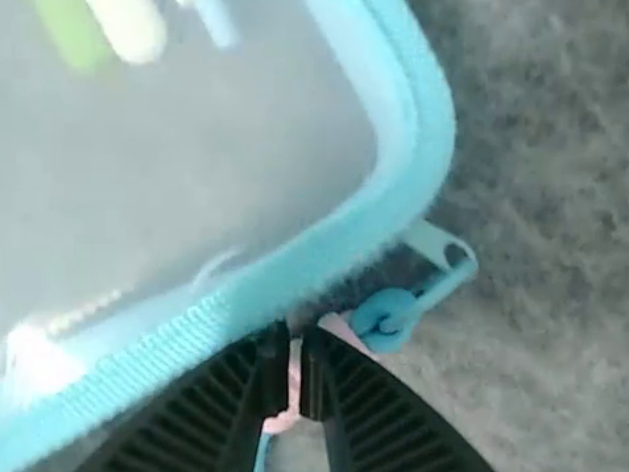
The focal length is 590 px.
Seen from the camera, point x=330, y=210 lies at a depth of 13.1 cm.
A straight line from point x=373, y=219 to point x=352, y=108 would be 2.4 cm long.
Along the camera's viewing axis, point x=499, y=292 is 13.0 cm out.
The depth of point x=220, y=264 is 13.7 cm.
